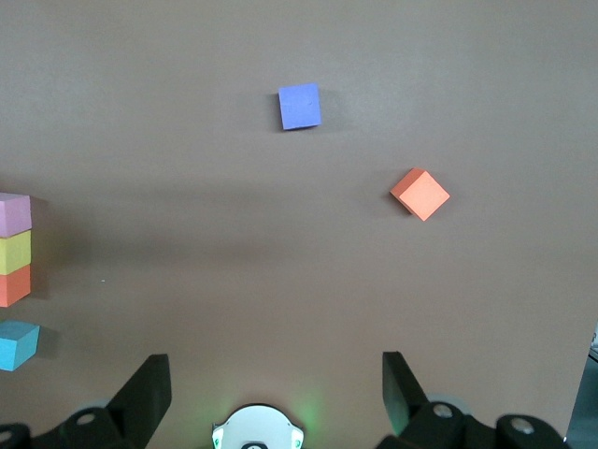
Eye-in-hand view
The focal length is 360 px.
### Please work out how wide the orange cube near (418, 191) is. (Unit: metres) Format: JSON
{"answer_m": 0.076}

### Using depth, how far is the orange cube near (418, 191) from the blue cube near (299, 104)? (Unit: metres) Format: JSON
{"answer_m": 0.233}

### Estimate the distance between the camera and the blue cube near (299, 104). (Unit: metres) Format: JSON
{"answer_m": 0.543}

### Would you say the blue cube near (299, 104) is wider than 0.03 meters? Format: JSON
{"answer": true}

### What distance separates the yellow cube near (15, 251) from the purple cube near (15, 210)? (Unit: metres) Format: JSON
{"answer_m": 0.071}

